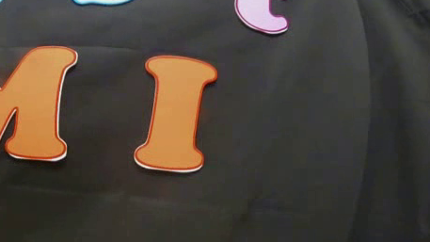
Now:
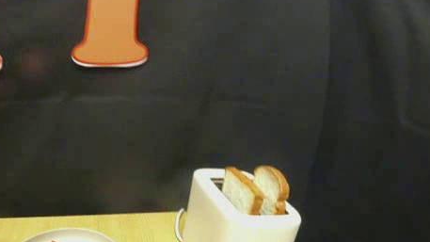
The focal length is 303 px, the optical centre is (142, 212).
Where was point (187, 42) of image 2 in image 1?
[241, 151]
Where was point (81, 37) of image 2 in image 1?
[144, 136]
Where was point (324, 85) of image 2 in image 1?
[355, 189]
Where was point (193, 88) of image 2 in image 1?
[241, 195]
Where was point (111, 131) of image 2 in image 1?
[163, 230]
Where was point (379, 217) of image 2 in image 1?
out of view
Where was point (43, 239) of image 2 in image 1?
out of view
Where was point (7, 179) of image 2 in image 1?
out of view
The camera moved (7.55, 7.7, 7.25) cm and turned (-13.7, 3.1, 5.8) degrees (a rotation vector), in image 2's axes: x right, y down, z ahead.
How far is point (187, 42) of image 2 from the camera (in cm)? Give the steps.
Same point in image 1: (241, 151)
Lens distortion: too large to triangulate
Depth by eye: about 56.6 cm
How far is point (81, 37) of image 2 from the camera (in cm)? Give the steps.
Same point in image 1: (144, 136)
Lens distortion: too large to triangulate
Depth by eye: about 53.3 cm
